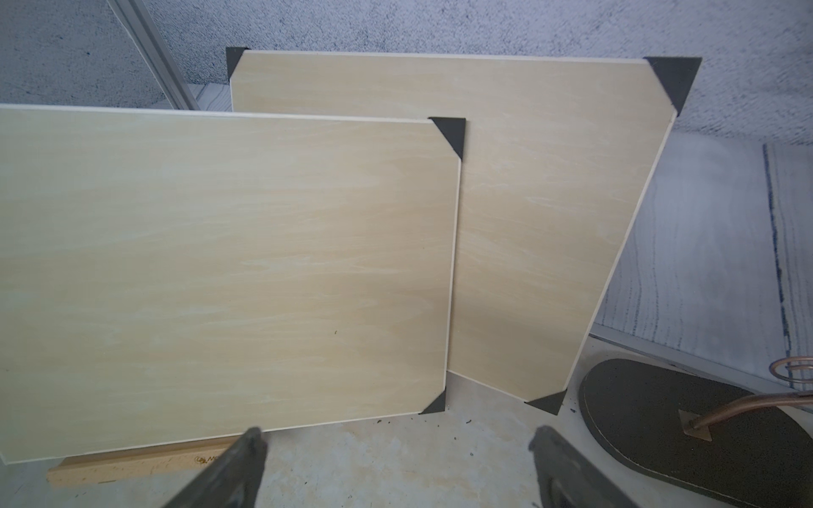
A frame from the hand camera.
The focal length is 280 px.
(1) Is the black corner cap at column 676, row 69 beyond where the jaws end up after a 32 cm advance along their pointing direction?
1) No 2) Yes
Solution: 1
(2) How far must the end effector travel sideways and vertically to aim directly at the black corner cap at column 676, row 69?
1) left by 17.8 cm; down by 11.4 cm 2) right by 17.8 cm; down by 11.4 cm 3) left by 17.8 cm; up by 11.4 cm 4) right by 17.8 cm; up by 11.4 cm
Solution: 4
